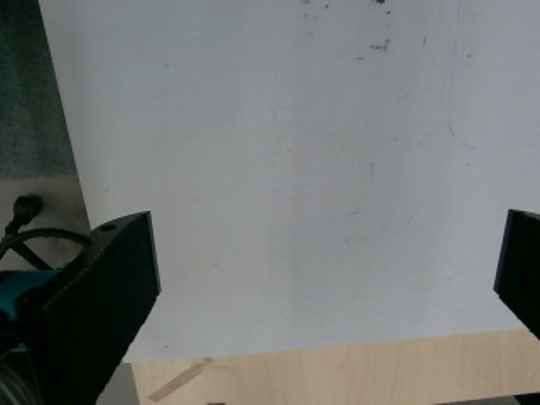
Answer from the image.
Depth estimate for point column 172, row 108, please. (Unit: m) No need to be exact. Point column 172, row 108 sits about 0.28 meters away.
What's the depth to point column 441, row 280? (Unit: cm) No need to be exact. I'd say 34 centimeters.
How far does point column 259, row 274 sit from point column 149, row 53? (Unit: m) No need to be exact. Straight line: 0.20 meters.
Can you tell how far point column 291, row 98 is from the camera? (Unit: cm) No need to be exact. The depth is 28 centimeters.
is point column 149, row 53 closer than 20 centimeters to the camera No
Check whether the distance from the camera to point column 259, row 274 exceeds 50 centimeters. No
